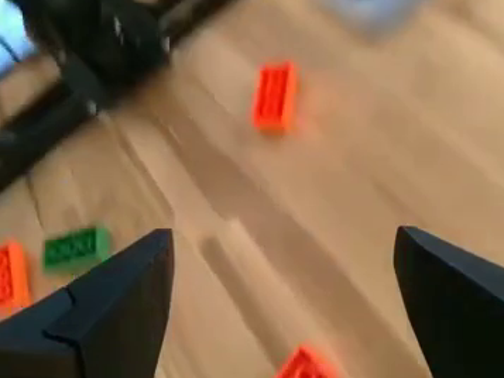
To slide the orange block at (6,260) toward the red-orange block at (276,90), which way should I push it, right or left, from the camera's view?
Answer:
right
If tape were laid horizontally from the left edge of the picture, which would it reach only using more tape, the red-orange block at (276,90) or the orange block at (6,260)?
Answer:
the red-orange block
Suppose the image is a map with north at the bottom. Is the orange block at (6,260) north of the red-orange block at (276,90)?
Answer:
yes
